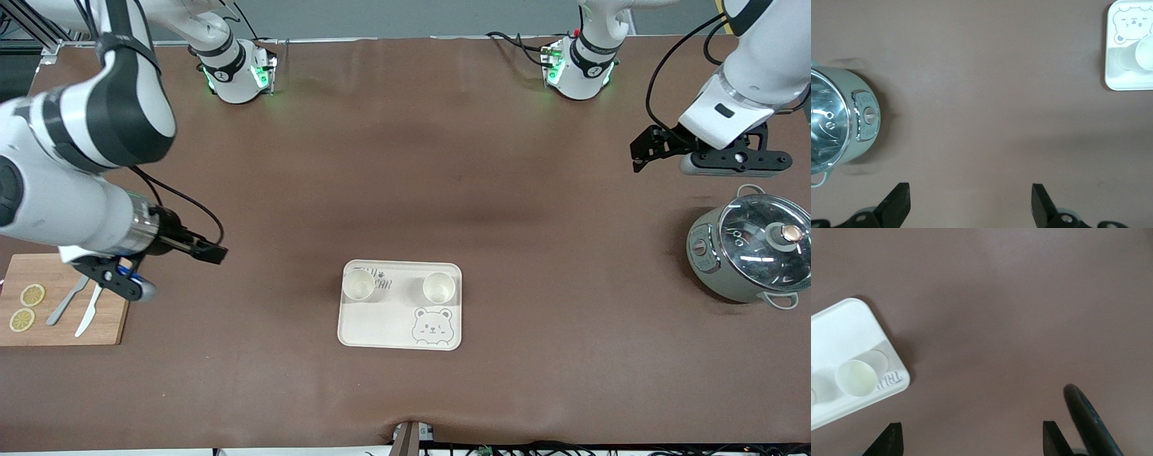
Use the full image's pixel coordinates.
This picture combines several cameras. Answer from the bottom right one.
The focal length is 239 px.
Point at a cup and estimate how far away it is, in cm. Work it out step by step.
Pixel: (856, 377)
Edge pixels: (838, 386), (887, 364)
Apparent size = √((887 - 838)² + (386 - 364)²) = 54 px
True size ≈ 10.1 cm
Depth = focal length · true size / apparent size = 239 · 10.1 / 54 = 44.7 cm
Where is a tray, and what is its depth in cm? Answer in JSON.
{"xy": [833, 331], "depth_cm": 48.7}
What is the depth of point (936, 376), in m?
0.52
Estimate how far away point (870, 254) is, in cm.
44.8
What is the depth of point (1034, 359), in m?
0.51
